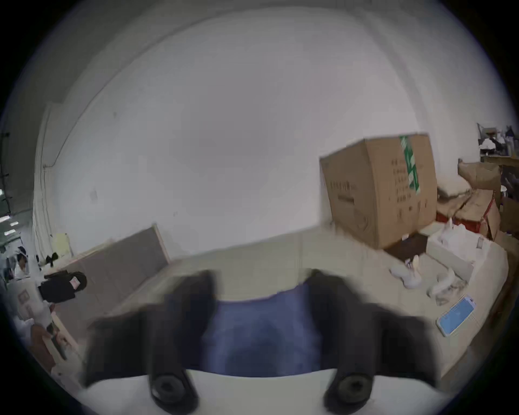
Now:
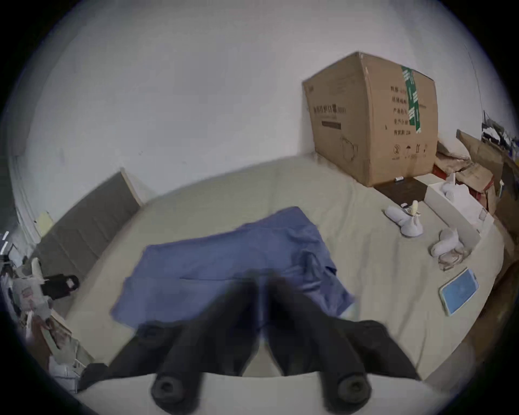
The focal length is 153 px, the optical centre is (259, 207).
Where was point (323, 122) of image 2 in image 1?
[338, 196]
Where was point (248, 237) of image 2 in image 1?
[284, 300]
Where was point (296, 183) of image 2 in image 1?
[318, 253]
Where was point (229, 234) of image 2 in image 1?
[267, 298]
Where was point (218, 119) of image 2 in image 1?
[248, 194]
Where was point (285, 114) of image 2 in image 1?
[306, 189]
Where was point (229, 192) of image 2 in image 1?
[261, 261]
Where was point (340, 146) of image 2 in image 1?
[354, 217]
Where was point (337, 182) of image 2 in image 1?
[352, 250]
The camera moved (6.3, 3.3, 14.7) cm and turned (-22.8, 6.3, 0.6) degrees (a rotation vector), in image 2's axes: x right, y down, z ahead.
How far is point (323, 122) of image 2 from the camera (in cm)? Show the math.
In image 1: (338, 196)
Lens distortion: too large to triangulate
Estimated depth ≈ 73.1 cm
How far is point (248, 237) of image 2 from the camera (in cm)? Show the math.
In image 1: (284, 300)
Lens distortion: too large to triangulate
Estimated depth ≈ 42.0 cm
